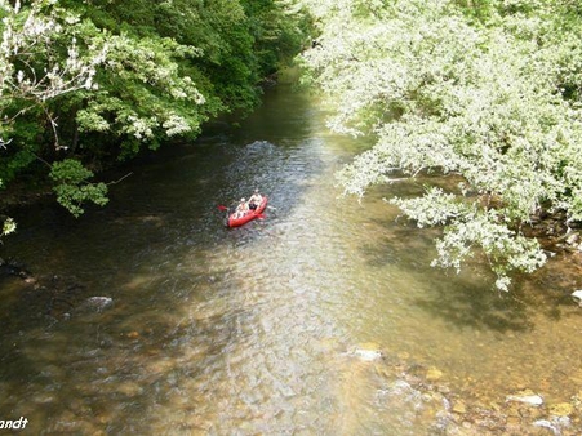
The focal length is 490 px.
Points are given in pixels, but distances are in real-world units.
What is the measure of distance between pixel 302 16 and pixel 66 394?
140 ft

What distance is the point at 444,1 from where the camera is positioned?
19.8 metres

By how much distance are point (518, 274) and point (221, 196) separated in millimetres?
12034

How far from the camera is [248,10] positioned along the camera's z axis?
3552cm

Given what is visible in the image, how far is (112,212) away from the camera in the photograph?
19394mm

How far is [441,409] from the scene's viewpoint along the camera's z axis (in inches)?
407

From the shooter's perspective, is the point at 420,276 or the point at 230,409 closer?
the point at 230,409

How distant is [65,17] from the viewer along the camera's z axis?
41.8 ft

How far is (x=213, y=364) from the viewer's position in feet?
37.7

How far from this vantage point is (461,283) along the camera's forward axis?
49.5ft

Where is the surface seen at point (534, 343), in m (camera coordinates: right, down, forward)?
(6.13, 3.16, 12.38)

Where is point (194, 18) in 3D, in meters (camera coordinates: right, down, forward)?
(-4.41, -9.08, 22.36)

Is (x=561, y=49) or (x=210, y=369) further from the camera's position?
(x=561, y=49)

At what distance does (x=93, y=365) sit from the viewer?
1124 cm

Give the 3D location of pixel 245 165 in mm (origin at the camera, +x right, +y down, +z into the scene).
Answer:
(-2335, -2699, 25366)

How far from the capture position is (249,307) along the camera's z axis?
44.8 feet

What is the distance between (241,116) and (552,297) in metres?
26.1

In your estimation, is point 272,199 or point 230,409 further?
point 272,199

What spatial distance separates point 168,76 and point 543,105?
1152cm

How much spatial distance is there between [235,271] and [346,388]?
19.2ft

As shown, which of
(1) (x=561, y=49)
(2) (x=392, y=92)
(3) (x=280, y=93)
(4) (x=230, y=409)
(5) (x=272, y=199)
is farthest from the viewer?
(3) (x=280, y=93)

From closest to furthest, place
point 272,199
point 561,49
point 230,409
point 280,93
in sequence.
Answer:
point 230,409 < point 561,49 < point 272,199 < point 280,93

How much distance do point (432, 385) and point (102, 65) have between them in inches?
564
